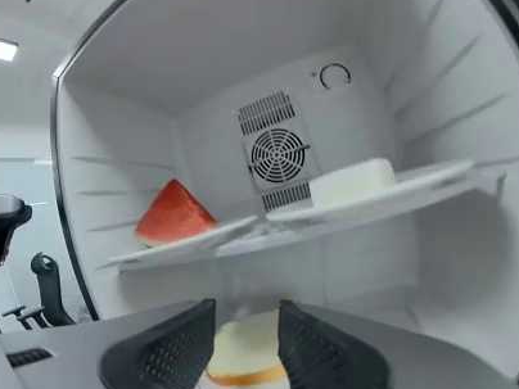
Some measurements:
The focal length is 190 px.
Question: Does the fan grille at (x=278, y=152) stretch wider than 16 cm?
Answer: No.

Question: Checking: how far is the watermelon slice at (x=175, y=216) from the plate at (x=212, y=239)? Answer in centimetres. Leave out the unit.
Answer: 6.6

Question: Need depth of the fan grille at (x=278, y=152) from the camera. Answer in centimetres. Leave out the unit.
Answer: 28.6

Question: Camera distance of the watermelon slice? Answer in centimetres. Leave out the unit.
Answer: 17.7

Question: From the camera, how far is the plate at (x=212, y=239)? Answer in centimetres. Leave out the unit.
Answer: 13.2

